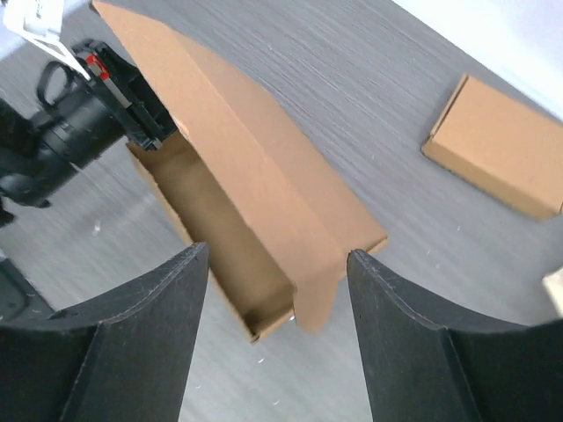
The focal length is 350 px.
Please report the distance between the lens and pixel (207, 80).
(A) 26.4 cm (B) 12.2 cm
A

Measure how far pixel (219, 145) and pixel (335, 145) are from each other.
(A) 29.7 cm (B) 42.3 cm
A

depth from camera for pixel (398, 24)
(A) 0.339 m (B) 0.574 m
B

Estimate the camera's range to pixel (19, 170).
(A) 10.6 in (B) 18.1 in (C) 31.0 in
A

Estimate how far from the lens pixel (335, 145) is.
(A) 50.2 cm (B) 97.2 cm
A

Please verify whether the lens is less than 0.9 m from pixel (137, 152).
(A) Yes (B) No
A

